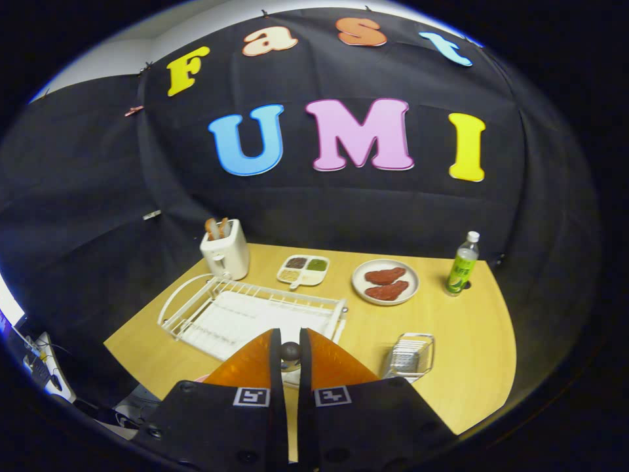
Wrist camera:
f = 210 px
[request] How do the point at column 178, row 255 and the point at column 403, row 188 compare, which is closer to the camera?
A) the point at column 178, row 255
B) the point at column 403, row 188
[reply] B
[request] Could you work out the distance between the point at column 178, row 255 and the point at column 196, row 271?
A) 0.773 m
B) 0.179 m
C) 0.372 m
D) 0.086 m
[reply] C
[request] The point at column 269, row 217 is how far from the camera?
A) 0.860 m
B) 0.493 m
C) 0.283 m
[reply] A
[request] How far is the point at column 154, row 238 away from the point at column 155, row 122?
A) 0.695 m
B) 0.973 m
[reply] A
